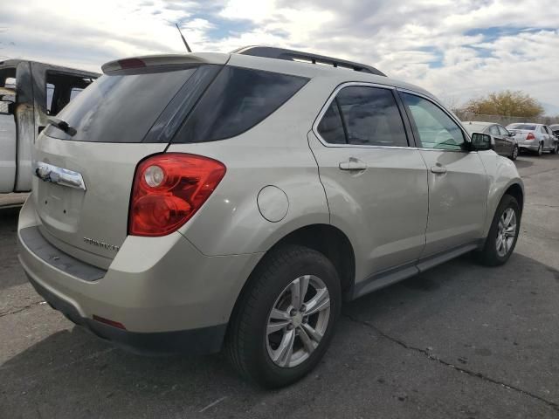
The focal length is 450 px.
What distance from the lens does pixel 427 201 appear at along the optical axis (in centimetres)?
331

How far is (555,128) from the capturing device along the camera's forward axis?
28.7 meters

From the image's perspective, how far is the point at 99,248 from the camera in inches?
84.4

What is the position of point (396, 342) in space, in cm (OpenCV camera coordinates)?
(79, 90, 306)

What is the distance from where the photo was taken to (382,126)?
3.10m

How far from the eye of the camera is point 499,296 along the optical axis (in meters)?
3.93

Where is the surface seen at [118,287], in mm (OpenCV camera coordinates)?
(-702, 340, 1970)

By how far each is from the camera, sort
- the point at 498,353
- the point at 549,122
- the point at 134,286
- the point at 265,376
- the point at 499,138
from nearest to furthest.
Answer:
the point at 134,286 < the point at 265,376 < the point at 498,353 < the point at 499,138 < the point at 549,122

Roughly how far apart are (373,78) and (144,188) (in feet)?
6.16

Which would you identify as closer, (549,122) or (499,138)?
(499,138)

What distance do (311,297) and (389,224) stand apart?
30.0 inches

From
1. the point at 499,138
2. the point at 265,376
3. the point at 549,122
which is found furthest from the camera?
the point at 549,122

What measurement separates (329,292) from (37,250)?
163 cm

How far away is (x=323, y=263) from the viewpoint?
2.52m

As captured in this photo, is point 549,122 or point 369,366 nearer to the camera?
point 369,366

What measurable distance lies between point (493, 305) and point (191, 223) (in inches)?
113

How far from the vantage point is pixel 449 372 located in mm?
2717

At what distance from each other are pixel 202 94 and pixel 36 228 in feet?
4.44

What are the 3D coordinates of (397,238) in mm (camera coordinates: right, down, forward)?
(809, 200, 3092)

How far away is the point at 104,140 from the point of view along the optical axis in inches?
89.0

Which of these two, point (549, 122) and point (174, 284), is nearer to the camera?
point (174, 284)

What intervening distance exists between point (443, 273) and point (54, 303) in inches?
137

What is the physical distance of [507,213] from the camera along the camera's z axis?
4637mm
